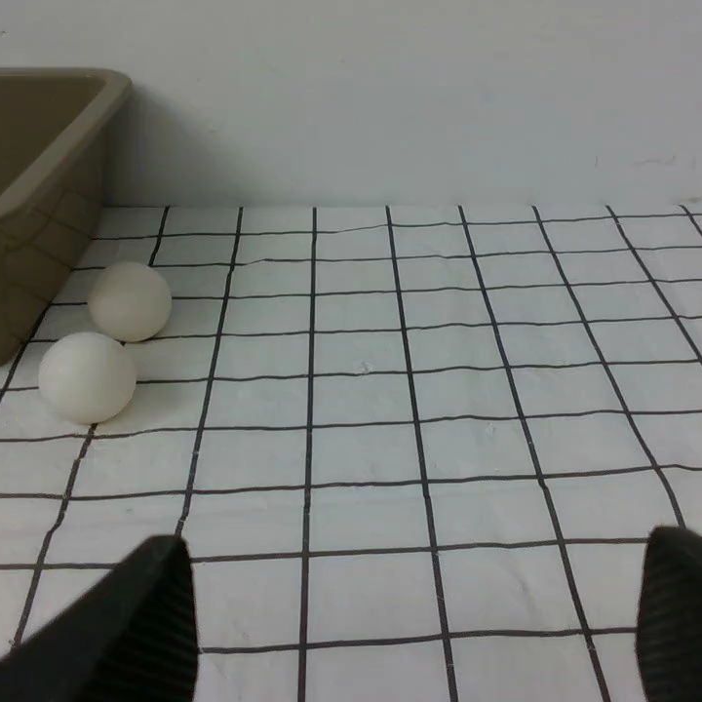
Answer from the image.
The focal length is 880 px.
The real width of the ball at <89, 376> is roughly 4.0 centimeters.
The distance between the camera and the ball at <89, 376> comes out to 37.5 centimeters.
